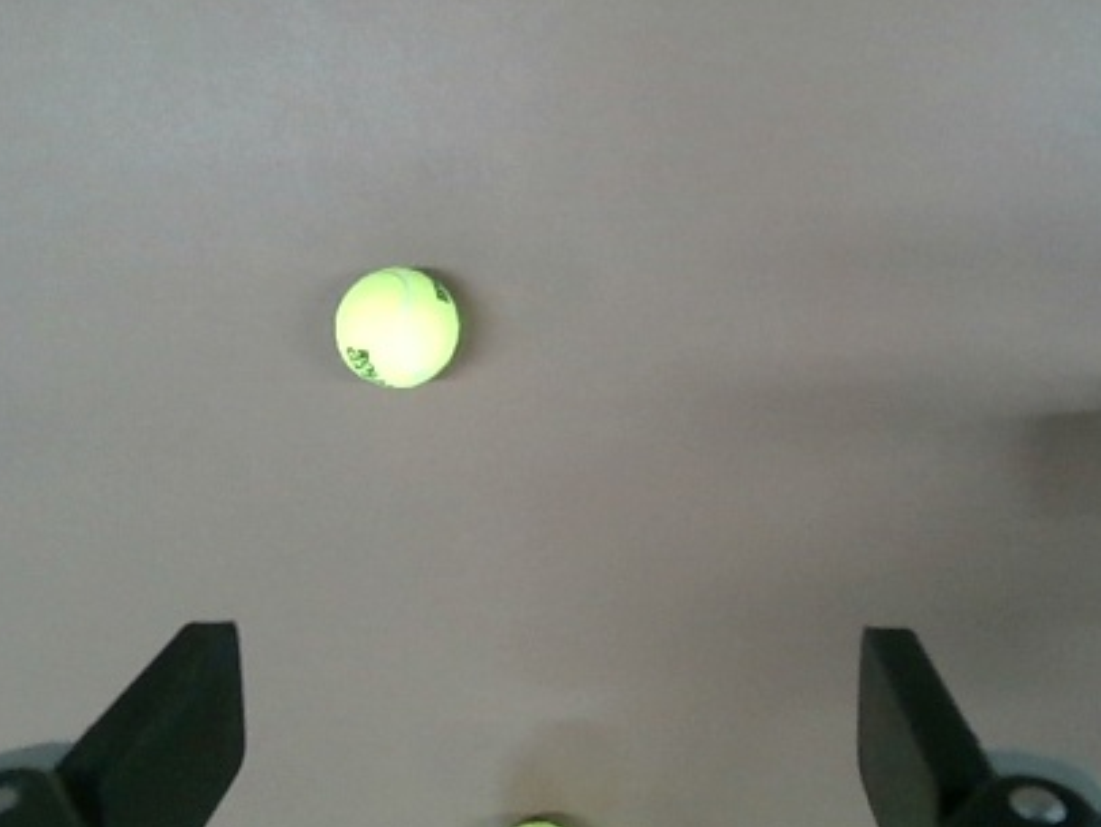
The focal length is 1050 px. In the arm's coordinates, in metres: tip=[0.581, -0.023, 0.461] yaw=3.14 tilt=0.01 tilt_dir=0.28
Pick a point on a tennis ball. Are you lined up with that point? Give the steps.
Tennis ball: pixel (399, 326)
Going straight down, the gripper lands at: (605, 324)
Gap right in the picture ≈ -0.113 m
Gap up in the picture ≈ 0.007 m
Picture right, in the arm's axes = (cos(yaw), sin(yaw)) = (cos(3.14), sin(3.14)) = (-1.000, 0.002)
Picture up, in the arm's axes = (-sin(yaw), cos(yaw)) = (-0.002, -1.000)
Move = gap right · picture right + gap up · picture up = -0.113 · (-1.000, 0.002) + 0.007 · (-0.002, -1.000) = (0.113, -0.007) m
Target = tip + move = (0.581, -0.023) + (0.113, -0.007) = (0.694, -0.030) m
Length of the move = √(0.113² + (-0.007)²) = 0.113 m
Lined up (within 0.02 m)? 0.113 ≥ 0.02, so no
